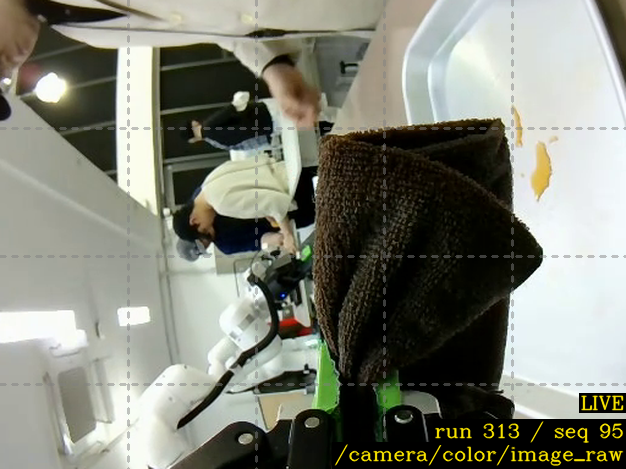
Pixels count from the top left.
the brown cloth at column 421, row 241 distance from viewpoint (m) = 0.11
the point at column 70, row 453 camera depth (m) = 2.35
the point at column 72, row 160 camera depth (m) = 3.36
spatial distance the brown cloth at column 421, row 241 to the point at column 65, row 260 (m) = 3.49
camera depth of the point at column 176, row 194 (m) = 6.30
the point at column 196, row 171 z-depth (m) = 6.35
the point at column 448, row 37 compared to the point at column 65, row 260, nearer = point at column 448, row 37
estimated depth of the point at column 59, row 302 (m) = 2.80
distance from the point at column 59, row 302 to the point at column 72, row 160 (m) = 1.25
